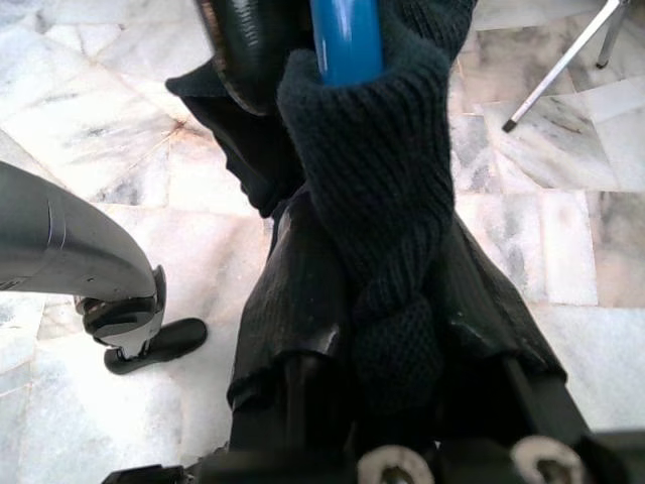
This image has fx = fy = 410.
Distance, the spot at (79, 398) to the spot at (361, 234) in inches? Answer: 34.0 in
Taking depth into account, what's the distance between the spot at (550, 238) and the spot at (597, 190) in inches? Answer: 7.9 in
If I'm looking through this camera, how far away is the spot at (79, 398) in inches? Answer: 29.0 in
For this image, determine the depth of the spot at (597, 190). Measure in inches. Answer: 39.3 in
